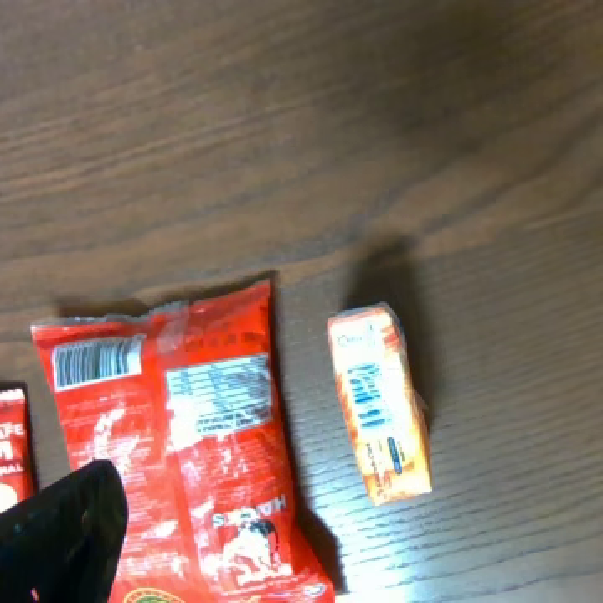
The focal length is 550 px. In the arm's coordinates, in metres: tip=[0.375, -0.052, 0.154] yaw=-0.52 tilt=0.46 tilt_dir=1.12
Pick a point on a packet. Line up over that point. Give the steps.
Packet: at (376, 391)
Going straight down, the gripper lands at: (395, 399)
Error right in the image ≈ -0.006 m
Error up in the image ≈ 0.003 m
Image right, in the arm's axes = (cos(yaw), sin(yaw)) = (cos(-0.52), sin(-0.52)) = (0.868, -0.497)
Image up, in the arm's axes = (-sin(yaw), cos(yaw)) = (0.497, 0.868)
Move = error right × image right + error up × image up = -0.006 × (0.868, -0.497) + 0.003 × (0.497, 0.868) = (-0.004, 0.006) m
New position = tip + move = (0.375, -0.052) + (-0.004, 0.006) = (0.371, -0.046) m
Length of the move = √((-0.004)² + 0.006²) = 0.007 m
Lined up to begin with (within 0.02 m)? 0.007 < 0.02, so yes
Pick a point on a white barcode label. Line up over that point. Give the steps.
White barcode label: at (92, 360)
Going straight down, the gripper lands at: (395, 399)
Error right in the image ≈ -0.131 m
Error up in the image ≈ 0.011 m
Image right, in the arm's axes = (cos(yaw), sin(yaw)) = (cos(-0.52), sin(-0.52)) = (0.868, -0.497)
Image up, in the arm's axes = (-sin(yaw), cos(yaw)) = (0.497, 0.868)
Move = error right × image right + error up × image up = -0.131 × (0.868, -0.497) + 0.011 × (0.497, 0.868) = (-0.108, 0.075) m
New position = tip + move = (0.375, -0.052) + (-0.108, 0.075) = (0.267, 0.023) m
Length of the move = √((-0.108)² + 0.075²) = 0.131 m
Lined up to begin with (within 0.02 m)? 0.131 ≥ 0.02, so no
